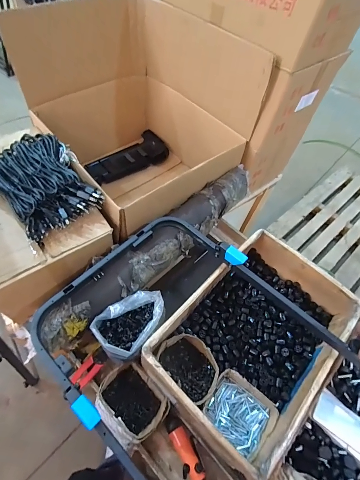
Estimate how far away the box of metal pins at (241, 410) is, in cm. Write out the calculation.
Edges: (212, 391), (267, 437)
Physical size ~ 17.8 cm
Size in the image = sqrt((267 - 212)**2 + (437 - 391)**2) = 72 px
Focal length ~ 270 px
Depth = focal length * physical size / size in the image = 270 * 17.8 / 72 = 66.8 cm
